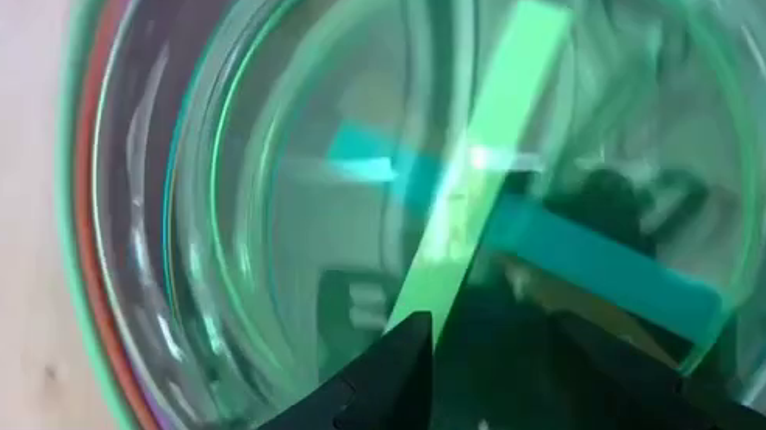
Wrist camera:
The TCP, moving up or down in the tool frame to center on the top small plate at 414,157, needs to go 32 mm up.
The remaining forward travel before the fingers are even with the top small plate at 414,157 is 52 mm.
The left-right offset of the top small plate at 414,157 with respect to the end effector is 20 mm to the left.
